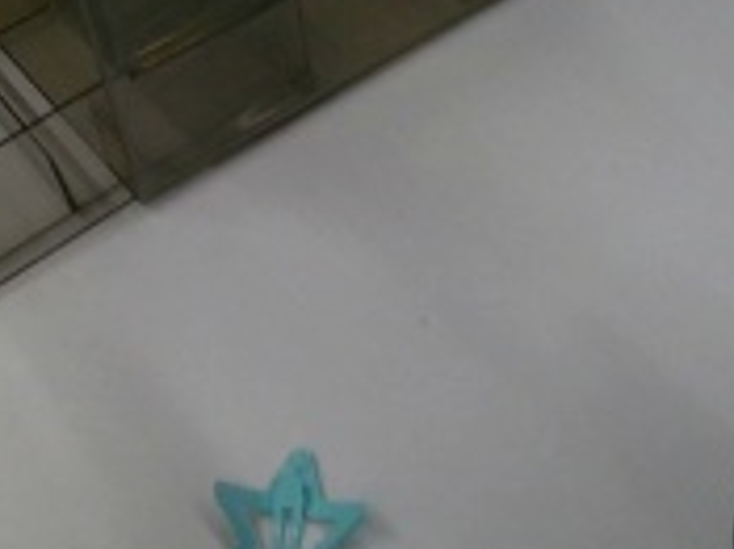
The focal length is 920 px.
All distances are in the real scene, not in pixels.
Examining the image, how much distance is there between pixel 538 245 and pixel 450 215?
1.9cm

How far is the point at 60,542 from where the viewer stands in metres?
0.152

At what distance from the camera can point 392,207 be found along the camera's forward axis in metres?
0.196

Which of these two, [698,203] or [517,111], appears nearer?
[698,203]

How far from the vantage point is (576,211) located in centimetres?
19.3

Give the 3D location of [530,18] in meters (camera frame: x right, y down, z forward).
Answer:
(0.039, -0.062, 0.233)

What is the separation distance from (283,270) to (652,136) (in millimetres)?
84

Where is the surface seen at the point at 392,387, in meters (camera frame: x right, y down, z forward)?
(0.004, 0.021, 0.168)

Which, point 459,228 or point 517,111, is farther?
point 517,111

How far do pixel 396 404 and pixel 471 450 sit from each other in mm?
16

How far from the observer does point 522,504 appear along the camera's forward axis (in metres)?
0.154

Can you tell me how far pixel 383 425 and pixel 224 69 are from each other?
0.266 ft

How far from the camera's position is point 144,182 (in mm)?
193

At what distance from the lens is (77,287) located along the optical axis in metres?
0.187

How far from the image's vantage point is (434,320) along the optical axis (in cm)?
17.7

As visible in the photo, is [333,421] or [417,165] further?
[417,165]

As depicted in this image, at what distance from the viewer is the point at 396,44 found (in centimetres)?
22.1

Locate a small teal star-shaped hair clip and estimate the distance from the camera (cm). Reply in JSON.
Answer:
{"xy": [287, 534], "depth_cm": 15.1}
